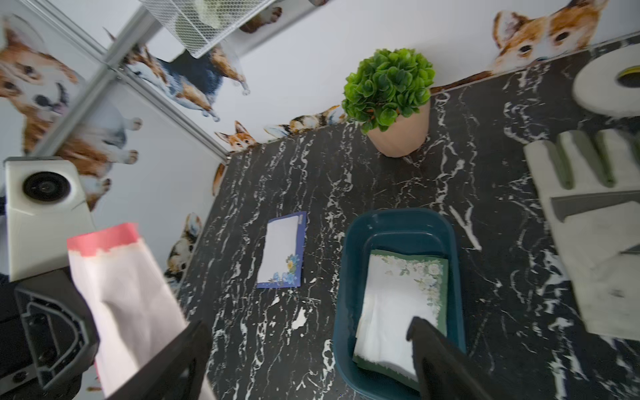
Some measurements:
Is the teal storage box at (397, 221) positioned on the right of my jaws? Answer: yes
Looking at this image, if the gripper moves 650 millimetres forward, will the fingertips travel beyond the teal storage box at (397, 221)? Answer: yes
